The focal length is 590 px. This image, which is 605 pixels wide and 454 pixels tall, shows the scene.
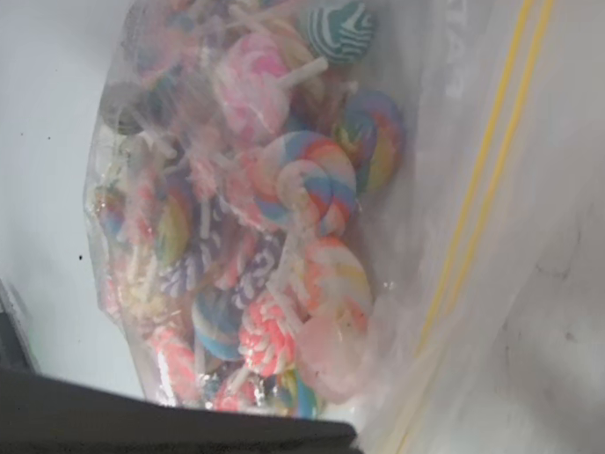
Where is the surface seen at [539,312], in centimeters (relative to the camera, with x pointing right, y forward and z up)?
(5.0, 11.9, -1.7)

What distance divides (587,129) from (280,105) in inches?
3.12

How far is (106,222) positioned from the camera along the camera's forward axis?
0.675 feet

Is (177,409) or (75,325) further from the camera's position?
(75,325)

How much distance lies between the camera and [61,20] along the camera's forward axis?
397 mm

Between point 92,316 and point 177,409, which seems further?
point 92,316

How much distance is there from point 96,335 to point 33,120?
193 millimetres

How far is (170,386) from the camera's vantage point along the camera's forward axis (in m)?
0.195

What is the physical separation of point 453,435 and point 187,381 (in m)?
0.085

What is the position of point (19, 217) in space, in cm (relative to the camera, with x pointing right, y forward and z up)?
(-20.4, 46.2, 0.8)

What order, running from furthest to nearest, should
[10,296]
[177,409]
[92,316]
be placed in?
[10,296], [92,316], [177,409]

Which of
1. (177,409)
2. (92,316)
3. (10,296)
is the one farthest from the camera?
(10,296)

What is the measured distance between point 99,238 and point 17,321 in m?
0.271

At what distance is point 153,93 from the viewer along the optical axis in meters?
0.186

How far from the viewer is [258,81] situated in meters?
0.161

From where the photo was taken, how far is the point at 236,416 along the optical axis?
0.103 metres

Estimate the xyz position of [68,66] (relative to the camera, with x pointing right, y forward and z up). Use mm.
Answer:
(-142, 379, 94)

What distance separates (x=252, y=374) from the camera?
0.173m

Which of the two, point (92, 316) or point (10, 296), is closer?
point (92, 316)

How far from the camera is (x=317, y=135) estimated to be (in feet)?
0.503

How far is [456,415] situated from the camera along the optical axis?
13.6 centimetres

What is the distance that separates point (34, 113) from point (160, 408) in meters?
0.395

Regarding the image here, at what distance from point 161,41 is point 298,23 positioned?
0.169ft
